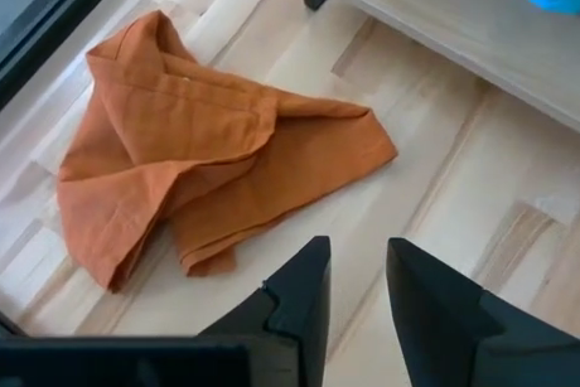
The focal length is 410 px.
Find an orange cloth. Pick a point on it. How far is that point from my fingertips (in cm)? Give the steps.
Where the fingertips would meet: at (360, 254), depth ≈ 11.0 cm
Orange cloth: at (202, 170), depth ≈ 29.5 cm
Forward = object depth − fingertip depth = 29.5 − 11.0 = 18.5 cm
Right of the fingertips ≈ -9.7 cm
Down from the fingertips ≈ -2.8 cm
Distance = √(forward² + right² + down²) = √(18.5² + (-9.7)² + (-2.8)²) = 21.1 cm
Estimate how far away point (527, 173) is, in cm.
31.4
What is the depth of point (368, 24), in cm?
36.0
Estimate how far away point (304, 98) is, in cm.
32.7
